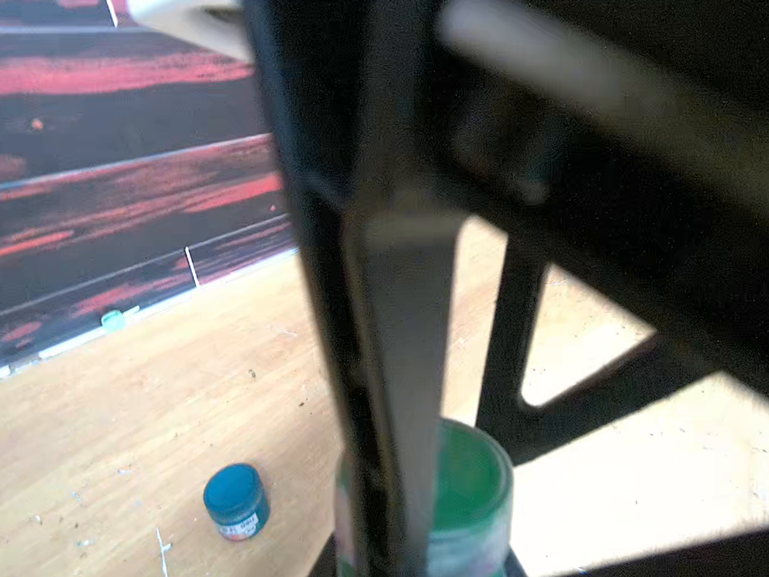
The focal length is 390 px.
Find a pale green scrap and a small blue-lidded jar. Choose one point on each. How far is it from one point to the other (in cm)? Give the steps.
Pale green scrap: at (112, 320), depth ≈ 45.6 cm
Small blue-lidded jar: at (236, 499), depth ≈ 23.7 cm
Difference in the image plane ≈ 26.1 cm
Depth difference = 45.6 - 23.7 = 21.9 cm
Straight-line distance = sqrt(difference in the image plane^2 + depth difference^2) = sqrt(26.1^2 + 21.9^2) = 34.1 cm
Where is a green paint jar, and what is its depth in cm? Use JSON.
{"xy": [469, 549], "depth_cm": 6.8}
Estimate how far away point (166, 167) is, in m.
0.44
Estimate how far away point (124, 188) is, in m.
0.42
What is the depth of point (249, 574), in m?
0.24
